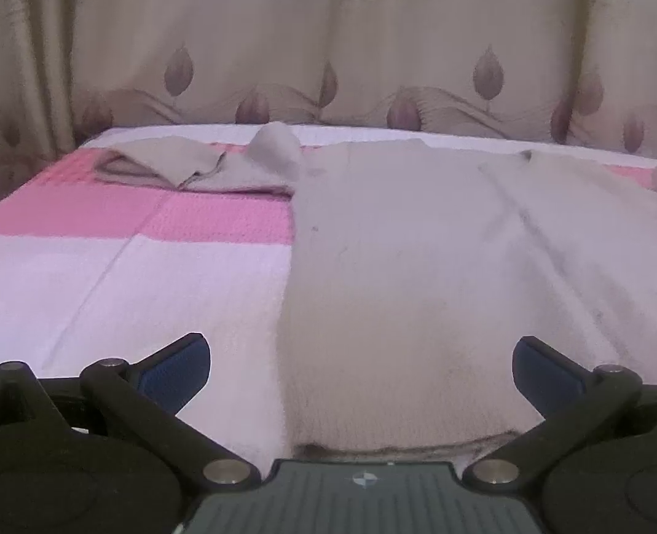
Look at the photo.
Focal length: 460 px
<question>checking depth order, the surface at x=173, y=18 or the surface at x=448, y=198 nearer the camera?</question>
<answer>the surface at x=448, y=198</answer>
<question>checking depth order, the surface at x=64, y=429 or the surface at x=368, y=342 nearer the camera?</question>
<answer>the surface at x=64, y=429</answer>
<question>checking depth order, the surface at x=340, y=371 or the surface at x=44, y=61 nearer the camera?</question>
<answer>the surface at x=340, y=371</answer>
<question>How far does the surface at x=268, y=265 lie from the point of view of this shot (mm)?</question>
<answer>359 mm</answer>
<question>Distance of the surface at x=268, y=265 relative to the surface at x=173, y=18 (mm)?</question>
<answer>554 mm</answer>
